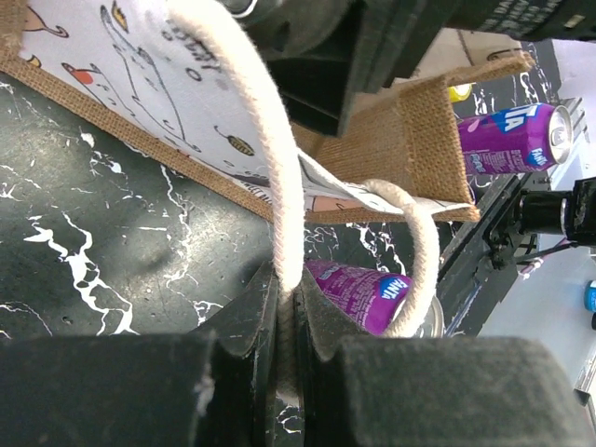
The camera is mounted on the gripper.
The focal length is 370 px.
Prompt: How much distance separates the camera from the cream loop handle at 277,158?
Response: 4.0in

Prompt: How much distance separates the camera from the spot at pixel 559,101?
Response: 24.3in

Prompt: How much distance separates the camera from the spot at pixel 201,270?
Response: 10.3in

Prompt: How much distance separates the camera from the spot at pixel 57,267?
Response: 8.3in

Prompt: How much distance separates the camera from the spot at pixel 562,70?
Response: 24.6in

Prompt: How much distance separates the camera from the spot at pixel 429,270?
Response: 5.7in

